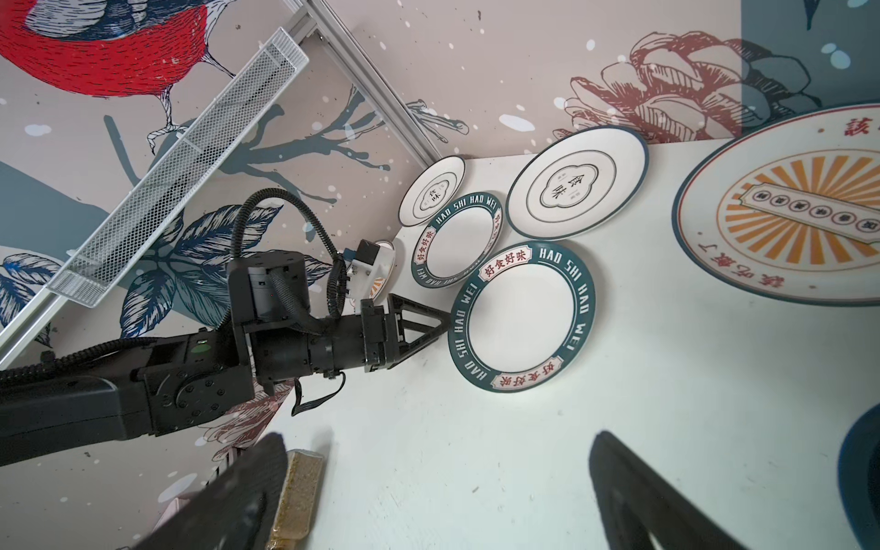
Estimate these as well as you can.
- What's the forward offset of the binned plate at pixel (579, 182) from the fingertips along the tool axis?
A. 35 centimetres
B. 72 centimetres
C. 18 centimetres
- A
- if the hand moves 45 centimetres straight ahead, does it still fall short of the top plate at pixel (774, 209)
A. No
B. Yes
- A
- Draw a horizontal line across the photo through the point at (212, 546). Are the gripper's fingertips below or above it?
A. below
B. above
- B
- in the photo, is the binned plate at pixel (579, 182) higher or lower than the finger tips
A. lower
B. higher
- B
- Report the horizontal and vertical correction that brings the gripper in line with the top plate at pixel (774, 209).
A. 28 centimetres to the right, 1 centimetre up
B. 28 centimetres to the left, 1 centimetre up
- A
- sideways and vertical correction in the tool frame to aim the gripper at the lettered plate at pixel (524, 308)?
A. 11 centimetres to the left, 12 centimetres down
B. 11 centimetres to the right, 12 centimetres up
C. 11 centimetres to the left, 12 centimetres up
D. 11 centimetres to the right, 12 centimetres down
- D
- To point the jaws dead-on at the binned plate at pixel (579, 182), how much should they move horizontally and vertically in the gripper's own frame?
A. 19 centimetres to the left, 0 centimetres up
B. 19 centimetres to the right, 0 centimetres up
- B
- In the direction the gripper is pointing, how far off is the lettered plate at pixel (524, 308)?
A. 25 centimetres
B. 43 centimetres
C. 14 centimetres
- A
